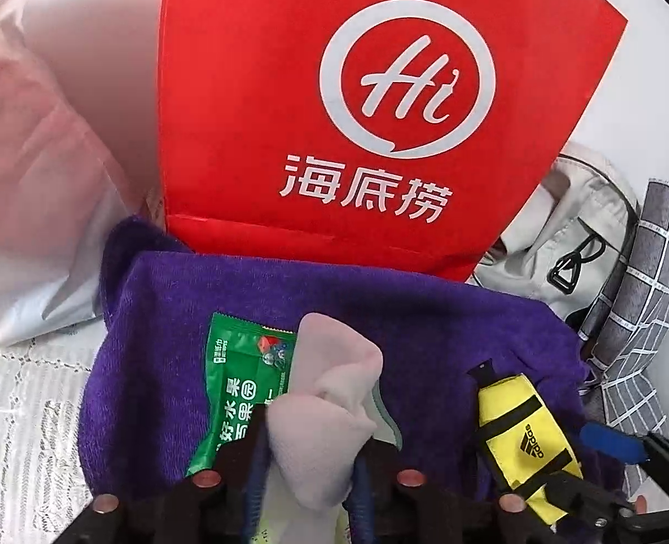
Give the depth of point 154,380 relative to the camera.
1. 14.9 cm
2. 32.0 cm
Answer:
1
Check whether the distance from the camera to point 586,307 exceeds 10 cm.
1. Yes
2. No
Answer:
1
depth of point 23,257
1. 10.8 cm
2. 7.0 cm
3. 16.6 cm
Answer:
1
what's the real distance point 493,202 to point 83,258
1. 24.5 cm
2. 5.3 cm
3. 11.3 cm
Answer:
1
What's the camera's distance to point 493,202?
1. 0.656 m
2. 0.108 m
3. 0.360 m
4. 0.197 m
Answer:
4
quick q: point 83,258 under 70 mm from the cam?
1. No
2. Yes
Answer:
1
